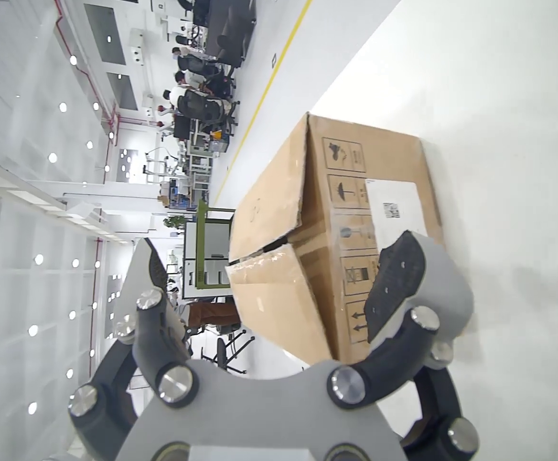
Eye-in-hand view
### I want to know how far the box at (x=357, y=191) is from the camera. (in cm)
21.5cm

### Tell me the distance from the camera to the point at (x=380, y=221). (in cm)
21.9cm

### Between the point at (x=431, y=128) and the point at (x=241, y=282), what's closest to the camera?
the point at (x=431, y=128)

